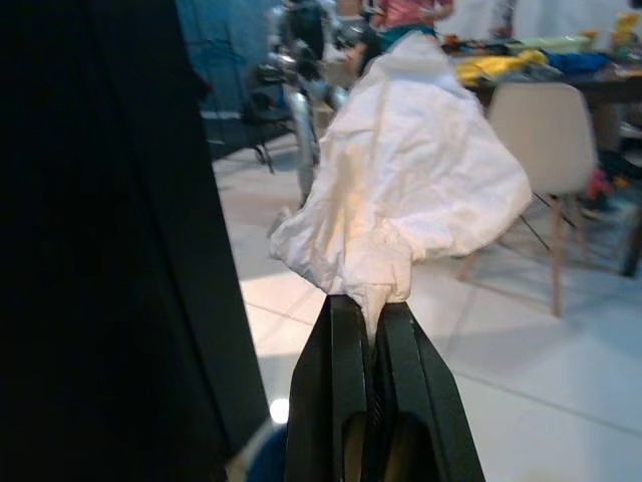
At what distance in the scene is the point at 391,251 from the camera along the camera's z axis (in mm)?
103

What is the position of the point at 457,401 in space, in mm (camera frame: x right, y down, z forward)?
(24, 29, 72)

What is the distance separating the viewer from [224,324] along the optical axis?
2.758ft

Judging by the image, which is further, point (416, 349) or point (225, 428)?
point (225, 428)

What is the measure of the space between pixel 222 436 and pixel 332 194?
919 millimetres

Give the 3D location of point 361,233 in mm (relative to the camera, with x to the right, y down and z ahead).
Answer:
(11, -1, 109)

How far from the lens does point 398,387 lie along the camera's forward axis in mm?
69

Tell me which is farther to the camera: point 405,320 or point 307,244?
point 307,244

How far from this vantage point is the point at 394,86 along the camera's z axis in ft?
0.442

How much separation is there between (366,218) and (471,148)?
38 millimetres

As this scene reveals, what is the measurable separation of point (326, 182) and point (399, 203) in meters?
0.022

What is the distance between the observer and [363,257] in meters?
0.100

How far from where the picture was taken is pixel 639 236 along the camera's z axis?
1325mm

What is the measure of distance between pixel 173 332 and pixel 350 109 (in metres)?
0.696

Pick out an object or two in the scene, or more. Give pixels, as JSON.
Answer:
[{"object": "cluttered tabletop", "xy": [563, 60]}]

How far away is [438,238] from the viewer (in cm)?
11.3

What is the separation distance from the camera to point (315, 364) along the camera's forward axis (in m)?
0.074

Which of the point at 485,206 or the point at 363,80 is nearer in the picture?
the point at 485,206
